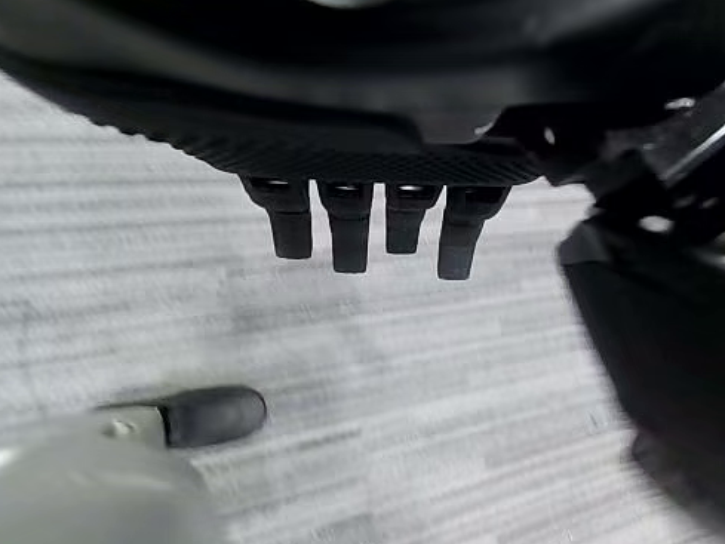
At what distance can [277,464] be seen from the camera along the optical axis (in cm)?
56.2

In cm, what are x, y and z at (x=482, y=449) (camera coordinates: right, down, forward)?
(17.1, 25.2, 63.1)

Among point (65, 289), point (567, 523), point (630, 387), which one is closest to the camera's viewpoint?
point (630, 387)

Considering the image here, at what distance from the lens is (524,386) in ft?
2.16

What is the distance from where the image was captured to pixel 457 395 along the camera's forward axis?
626 millimetres

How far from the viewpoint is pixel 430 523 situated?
1.980 feet

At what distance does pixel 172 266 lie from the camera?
55.5 cm

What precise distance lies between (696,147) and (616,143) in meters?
0.01

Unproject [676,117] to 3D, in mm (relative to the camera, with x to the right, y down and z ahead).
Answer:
(44, -21, 59)

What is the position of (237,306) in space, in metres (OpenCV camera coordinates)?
(-0.150, 0.041, 0.566)

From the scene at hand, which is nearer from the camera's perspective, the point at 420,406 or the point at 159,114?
the point at 159,114

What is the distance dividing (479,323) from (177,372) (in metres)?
0.40

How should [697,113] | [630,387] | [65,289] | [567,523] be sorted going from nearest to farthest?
[697,113] < [630,387] < [65,289] < [567,523]

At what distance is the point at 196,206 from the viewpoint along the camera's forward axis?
568 mm

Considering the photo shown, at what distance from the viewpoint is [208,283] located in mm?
562

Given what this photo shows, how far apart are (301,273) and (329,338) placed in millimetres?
92

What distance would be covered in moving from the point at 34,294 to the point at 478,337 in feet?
1.77

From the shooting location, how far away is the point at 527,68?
53 mm

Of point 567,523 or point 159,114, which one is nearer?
point 159,114

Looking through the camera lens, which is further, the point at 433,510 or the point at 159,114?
the point at 433,510

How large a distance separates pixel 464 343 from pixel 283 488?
29.7 centimetres

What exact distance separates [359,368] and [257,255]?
19.6 centimetres

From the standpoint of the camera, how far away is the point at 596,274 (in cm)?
6.9
